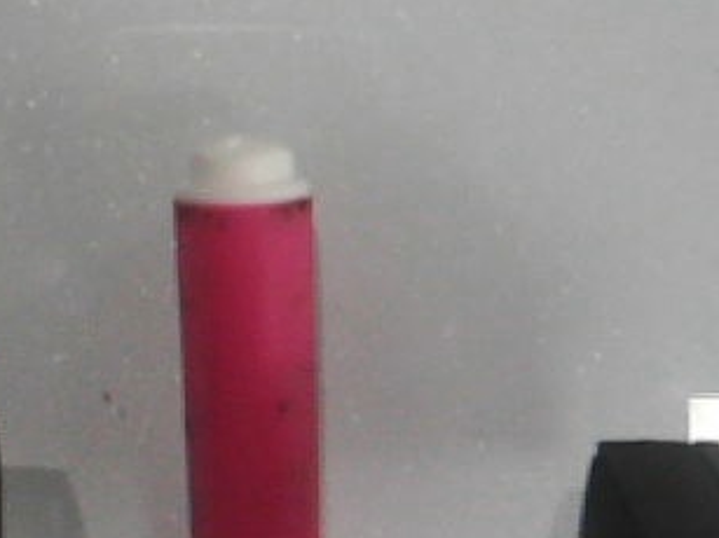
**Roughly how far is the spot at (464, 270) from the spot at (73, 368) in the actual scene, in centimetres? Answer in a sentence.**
Between the spot at (464, 270) and the spot at (73, 368), the distance is 5.1 centimetres.

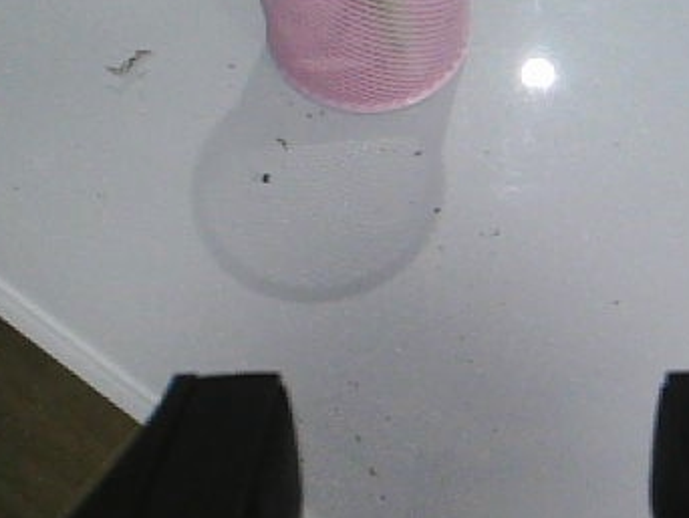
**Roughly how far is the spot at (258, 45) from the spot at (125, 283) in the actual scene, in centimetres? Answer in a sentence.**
Between the spot at (258, 45) and the spot at (125, 283), the distance is 10.8 centimetres.

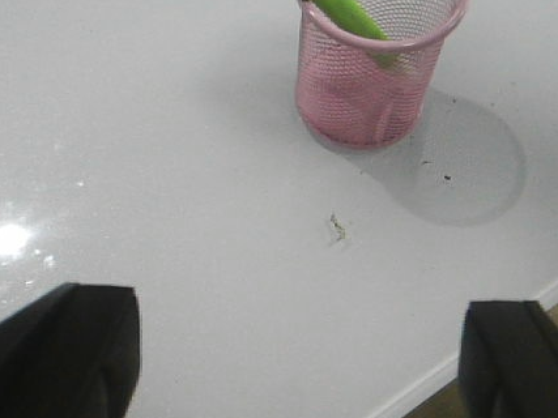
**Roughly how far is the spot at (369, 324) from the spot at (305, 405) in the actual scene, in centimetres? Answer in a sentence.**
Between the spot at (369, 324) and the spot at (305, 405), the distance is 5.4 centimetres.

